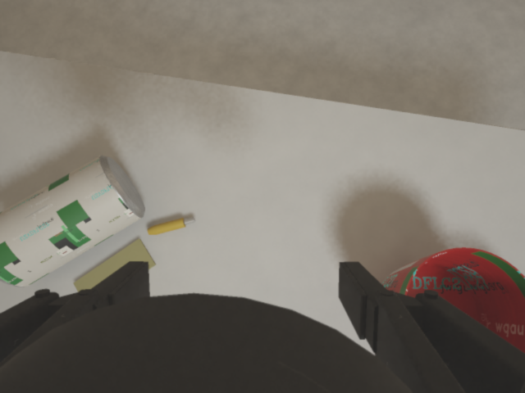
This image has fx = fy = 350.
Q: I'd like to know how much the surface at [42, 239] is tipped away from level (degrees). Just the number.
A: 35
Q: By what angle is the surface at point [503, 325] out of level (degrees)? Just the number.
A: 88
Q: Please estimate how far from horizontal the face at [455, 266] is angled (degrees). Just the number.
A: 87
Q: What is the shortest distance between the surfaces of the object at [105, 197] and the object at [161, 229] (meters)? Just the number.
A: 0.013
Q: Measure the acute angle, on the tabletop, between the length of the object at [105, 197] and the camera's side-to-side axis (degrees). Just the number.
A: 32
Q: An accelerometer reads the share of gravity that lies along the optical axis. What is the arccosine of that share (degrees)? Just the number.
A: 17
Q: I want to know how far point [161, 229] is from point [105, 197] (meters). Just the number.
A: 0.063
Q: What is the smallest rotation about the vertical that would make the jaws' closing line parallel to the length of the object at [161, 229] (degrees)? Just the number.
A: 15
